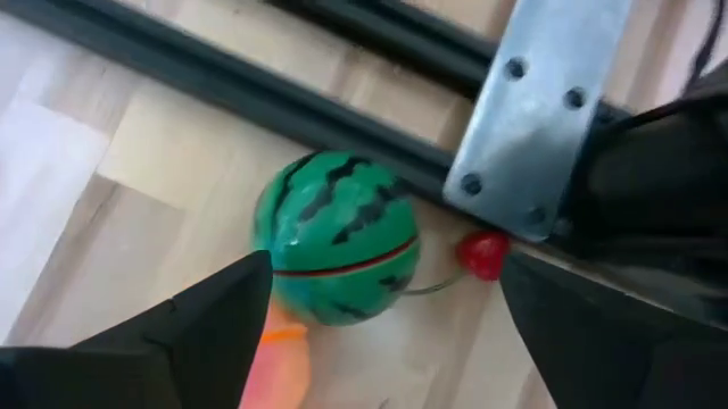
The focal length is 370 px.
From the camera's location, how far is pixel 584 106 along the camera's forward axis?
0.530ft

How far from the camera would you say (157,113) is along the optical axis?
164 mm

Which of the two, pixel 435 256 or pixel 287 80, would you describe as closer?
pixel 287 80

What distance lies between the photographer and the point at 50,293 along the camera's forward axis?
154 mm

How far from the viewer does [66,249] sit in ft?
0.512

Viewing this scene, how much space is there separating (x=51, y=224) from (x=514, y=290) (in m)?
0.183

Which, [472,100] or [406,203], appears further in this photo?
[472,100]

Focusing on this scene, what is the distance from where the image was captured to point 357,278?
114 millimetres

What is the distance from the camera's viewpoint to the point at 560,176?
0.518ft

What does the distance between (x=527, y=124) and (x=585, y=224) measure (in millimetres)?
49

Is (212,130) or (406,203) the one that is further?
(212,130)

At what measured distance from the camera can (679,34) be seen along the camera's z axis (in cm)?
19.9

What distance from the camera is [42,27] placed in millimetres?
158

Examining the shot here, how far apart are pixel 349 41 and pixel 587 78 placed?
108 millimetres

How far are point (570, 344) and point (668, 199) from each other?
7.4cm

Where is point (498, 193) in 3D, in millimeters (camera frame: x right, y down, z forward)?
(57, -4, 154)

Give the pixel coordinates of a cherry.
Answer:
(486,252)

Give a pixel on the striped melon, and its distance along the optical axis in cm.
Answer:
[336,238], 11.2 cm

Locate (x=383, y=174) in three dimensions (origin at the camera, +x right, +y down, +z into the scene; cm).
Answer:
(0.7, -0.9, 12.5)
